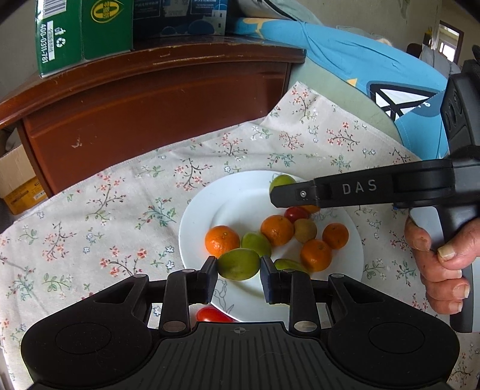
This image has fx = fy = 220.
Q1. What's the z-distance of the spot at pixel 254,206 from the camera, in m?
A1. 0.268 m

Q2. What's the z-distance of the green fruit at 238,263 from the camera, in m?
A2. 0.144 m

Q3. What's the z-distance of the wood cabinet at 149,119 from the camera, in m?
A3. 0.271 m

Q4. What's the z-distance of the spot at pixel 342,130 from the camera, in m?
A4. 0.335 m

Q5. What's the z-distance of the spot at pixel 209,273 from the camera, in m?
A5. 0.115 m

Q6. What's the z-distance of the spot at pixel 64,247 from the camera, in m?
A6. 0.200 m

